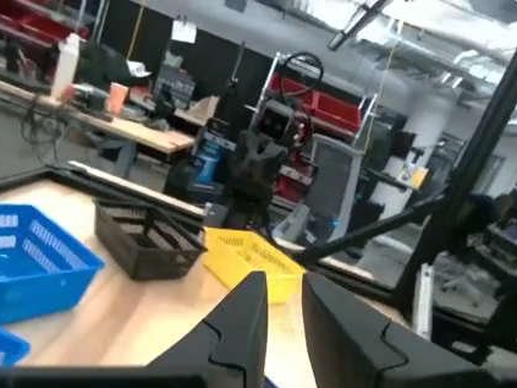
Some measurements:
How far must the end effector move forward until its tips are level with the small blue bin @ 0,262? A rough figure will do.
approximately 29 cm
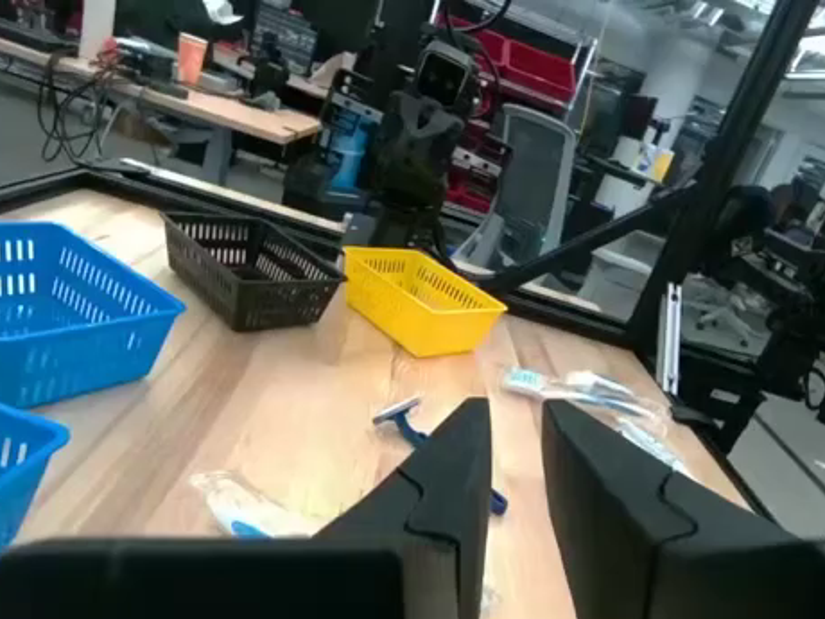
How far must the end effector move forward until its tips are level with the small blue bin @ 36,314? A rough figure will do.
approximately 29 cm
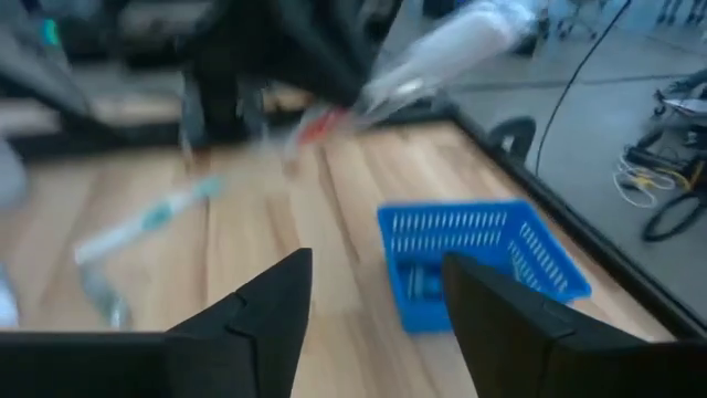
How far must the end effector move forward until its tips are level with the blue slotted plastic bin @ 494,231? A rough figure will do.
approximately 24 cm
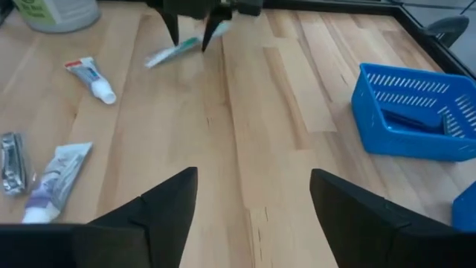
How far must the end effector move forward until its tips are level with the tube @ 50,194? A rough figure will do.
approximately 8 cm
